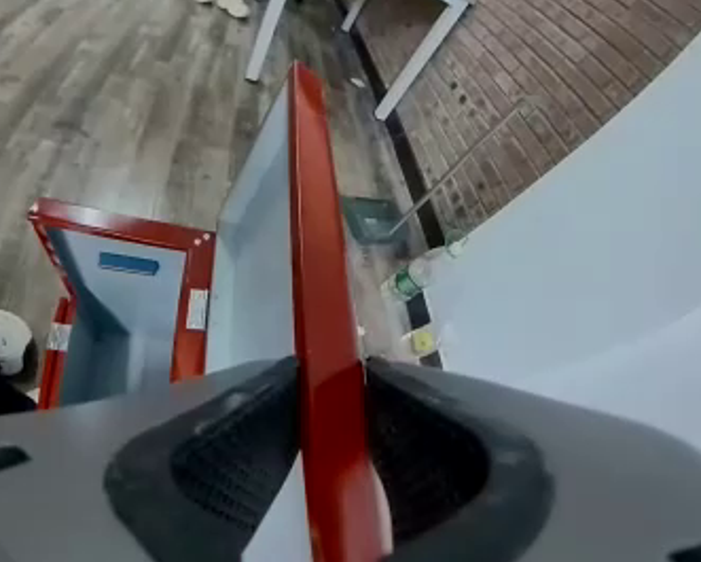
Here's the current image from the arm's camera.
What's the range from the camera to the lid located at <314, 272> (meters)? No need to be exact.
about 0.12 meters
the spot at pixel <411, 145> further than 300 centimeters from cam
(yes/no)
no
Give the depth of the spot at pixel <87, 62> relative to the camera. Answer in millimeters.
about 800 millimeters
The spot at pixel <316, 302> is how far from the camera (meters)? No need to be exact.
about 0.12 meters
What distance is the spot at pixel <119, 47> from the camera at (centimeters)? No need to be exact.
about 90 centimeters
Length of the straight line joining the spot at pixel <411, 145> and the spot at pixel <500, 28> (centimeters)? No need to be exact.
about 63 centimeters
